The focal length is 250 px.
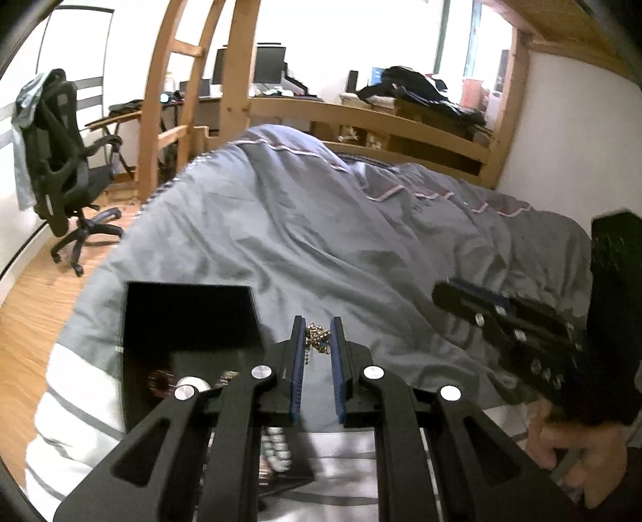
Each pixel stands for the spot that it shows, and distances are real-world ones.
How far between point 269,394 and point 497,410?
11.25 inches

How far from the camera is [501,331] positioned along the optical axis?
9.8 cm

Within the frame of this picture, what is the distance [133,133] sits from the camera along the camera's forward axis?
1437mm

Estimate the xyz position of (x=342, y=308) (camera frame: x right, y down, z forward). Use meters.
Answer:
(0.028, 0.047, 0.282)

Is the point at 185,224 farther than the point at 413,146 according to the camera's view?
No

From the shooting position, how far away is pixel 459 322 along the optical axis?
285 millimetres

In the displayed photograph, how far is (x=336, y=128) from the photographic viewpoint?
1727mm

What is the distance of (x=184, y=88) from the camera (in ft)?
3.980

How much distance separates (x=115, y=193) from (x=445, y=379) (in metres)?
2.422

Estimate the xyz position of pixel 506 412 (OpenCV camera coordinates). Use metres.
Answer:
(0.228, 0.176, 0.194)

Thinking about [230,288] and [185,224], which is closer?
[230,288]

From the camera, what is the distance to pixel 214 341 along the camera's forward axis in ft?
0.731

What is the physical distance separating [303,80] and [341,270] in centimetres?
190.4

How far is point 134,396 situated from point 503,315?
24.6 cm

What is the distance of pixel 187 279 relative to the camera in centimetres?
25.4

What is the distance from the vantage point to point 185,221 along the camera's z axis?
0.290 m

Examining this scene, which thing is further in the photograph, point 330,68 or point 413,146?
point 330,68
